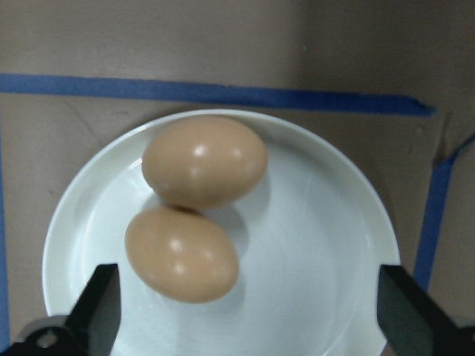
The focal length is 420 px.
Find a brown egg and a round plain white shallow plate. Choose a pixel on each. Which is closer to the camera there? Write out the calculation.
Brown egg: at (179, 251), depth ≈ 18.7 cm
Round plain white shallow plate: at (312, 233), depth ≈ 21.8 cm
Depths: 18.7 < 21.8
Closer: brown egg
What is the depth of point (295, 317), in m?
0.23
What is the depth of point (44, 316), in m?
0.24
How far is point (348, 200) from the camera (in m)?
0.21
